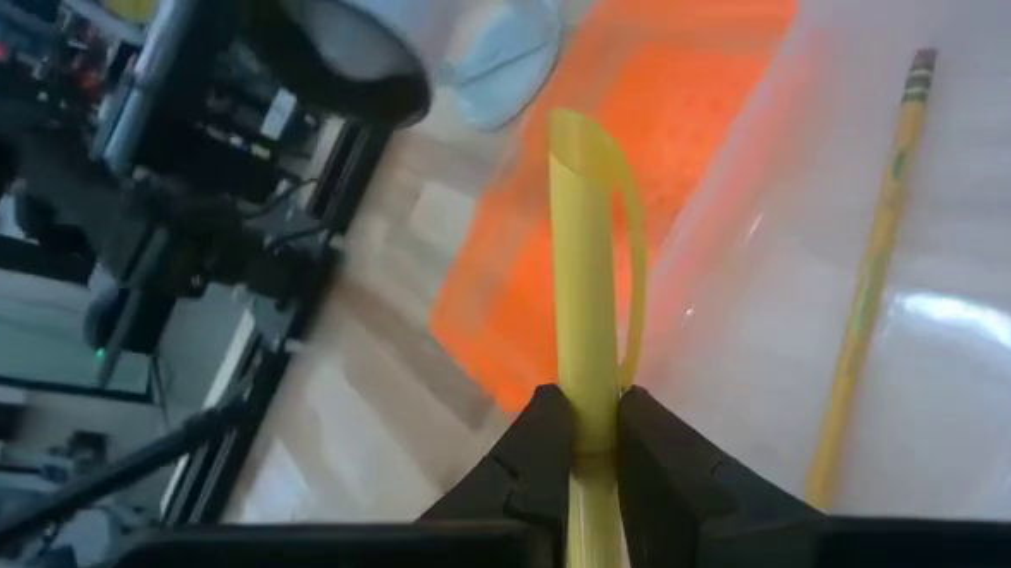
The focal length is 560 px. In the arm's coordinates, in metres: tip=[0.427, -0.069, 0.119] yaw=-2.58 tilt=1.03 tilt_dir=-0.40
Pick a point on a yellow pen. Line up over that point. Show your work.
Yellow pen: at (581, 344)
Where the gripper would land: (816, 475)
Gap right in the picture ≈ 0.008 m (as if seen from straight overhead; perspective puts the point's pixel left of the landing spot)
Gap up in the picture ≈ 0.009 m
Picture right, in the arm's axes = (cos(yaw), sin(yaw)) = (cos(-2.58), sin(-2.58)) = (-0.846, -0.533)
Picture up, in the arm's axes = (-sin(yaw), cos(yaw)) = (0.533, -0.846)
Move = gap right × picture right + gap up × picture up = 0.008 × (-0.846, -0.533) + 0.009 × (0.533, -0.846) = (-0.002, -0.012) m
Target = tip + move = (0.427, -0.069) + (-0.002, -0.012) = (0.425, -0.081) m
Length of the move = √((-0.002)² + (-0.012)²) = 0.012 m
Already lined up (within 0.02 m)? 0.012 < 0.02, so yes
